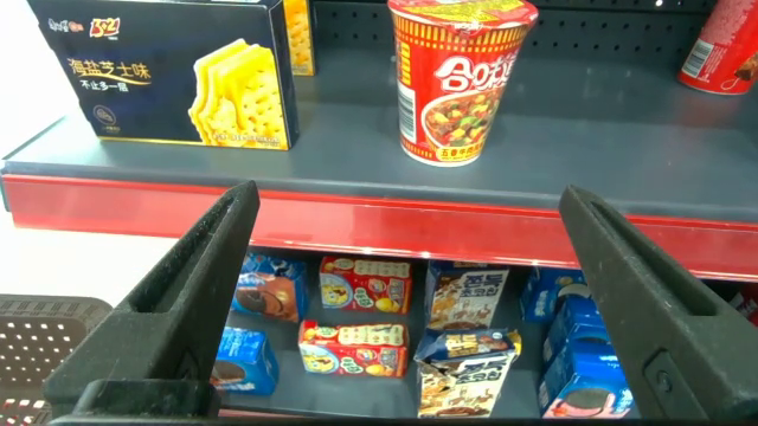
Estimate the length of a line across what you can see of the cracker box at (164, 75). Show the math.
Actual size ≈ 15.8 cm
Edge pixels: (66, 75), (290, 75)
Size in the image = 290 − 66 = 224 px
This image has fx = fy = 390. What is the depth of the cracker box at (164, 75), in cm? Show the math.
Distance from the camera = focal length × actual size / size in the image = 390 × 15.8 / 224 = 27.5 cm
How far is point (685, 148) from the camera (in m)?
0.312
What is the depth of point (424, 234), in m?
0.264
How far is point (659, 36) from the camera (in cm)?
45.0
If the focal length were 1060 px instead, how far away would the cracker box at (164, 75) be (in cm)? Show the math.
Distance from the camera = focal length × actual size / size in the image = 1060 × 15.8 / 224 = 74.8 cm
